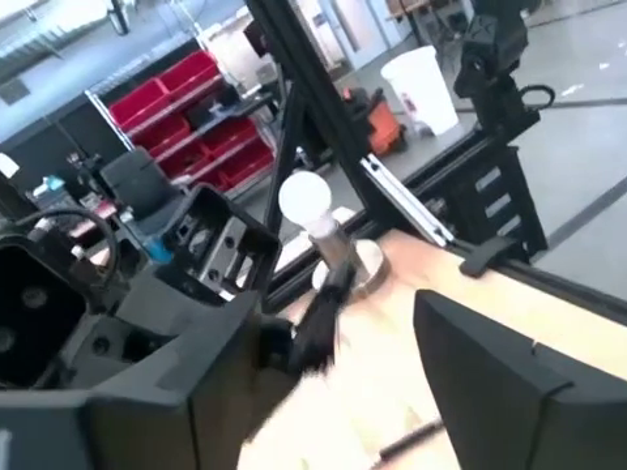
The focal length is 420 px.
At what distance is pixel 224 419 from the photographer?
0.074 metres

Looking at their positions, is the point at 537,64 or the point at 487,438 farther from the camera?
the point at 537,64

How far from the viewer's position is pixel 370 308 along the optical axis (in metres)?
0.470

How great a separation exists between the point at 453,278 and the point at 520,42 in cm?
37.1

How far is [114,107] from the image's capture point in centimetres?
383.0

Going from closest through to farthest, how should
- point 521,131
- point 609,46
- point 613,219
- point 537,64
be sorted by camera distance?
point 521,131
point 613,219
point 609,46
point 537,64

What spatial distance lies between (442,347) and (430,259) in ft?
1.351

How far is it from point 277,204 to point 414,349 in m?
0.248

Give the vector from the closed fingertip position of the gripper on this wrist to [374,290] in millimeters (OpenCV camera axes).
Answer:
(63, 45, 384)

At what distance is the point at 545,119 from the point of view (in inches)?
101.77

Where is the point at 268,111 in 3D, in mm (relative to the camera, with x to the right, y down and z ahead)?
(-442, -1200, 4118)

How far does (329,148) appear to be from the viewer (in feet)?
1.824

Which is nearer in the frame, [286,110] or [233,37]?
[286,110]

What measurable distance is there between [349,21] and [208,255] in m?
5.184

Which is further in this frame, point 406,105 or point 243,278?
point 406,105

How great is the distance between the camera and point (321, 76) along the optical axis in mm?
511

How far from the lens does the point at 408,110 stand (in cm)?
338.5

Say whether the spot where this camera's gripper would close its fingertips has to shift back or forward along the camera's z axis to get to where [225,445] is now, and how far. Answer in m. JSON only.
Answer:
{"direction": "back", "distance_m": 0.035}

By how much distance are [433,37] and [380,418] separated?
5.184 meters

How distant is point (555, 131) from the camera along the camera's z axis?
7.856ft

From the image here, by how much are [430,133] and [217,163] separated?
1964 millimetres

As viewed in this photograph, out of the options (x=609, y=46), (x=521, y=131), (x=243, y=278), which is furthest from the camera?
(x=609, y=46)

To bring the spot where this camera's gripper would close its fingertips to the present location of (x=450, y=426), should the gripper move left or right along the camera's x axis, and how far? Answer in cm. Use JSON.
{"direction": "right", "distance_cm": 2.1}

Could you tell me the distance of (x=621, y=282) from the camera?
134.4 cm

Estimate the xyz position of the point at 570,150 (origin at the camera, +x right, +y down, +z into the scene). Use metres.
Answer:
(1.291, -0.424, 2.153)

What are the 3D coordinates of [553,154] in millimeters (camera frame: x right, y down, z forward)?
(1231, -413, 2198)

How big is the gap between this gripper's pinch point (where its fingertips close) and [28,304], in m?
0.125
